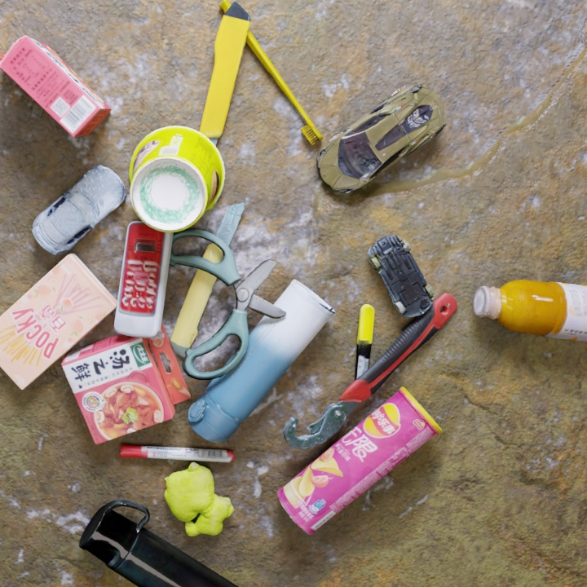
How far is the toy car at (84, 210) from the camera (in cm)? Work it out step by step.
Edge pixels: (39, 245), (117, 175)
Real span across the line of sight ≈ 12.2 cm
Span in the image = √((117 - 39)² + (245 - 175)²) = 105 px
Focal length ≈ 750 px
Distance from the camera = focal length · real span / span in the image = 750 · 12.2 / 105 = 87.1 cm
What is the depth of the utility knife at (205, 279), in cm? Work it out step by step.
Edge pixels: (233, 203), (176, 353)
Real span across the line of sight ≈ 19.3 cm
Span in the image = √((233 - 176)² + (353 - 203)²) = 160 px
Distance from the camera = focal length · real span / span in the image = 750 · 19.3 / 160 = 90.5 cm
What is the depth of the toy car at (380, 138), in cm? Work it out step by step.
Edge pixels: (321, 180), (438, 97)
Real span across the line of sight ≈ 16.5 cm
Span in the image = √((438 - 321)² + (180 - 97)²) = 143 px
Distance from the camera = focal length · real span / span in the image = 750 · 16.5 / 143 = 86.5 cm
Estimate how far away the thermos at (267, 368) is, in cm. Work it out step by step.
Edge pixels: (316, 293), (198, 435)
Real span across the line of sight ≈ 22.3 cm
Span in the image = √((316 - 198)² + (435 - 293)²) = 185 px
Distance from the camera = focal length · real span / span in the image = 750 · 22.3 / 185 = 90.4 cm
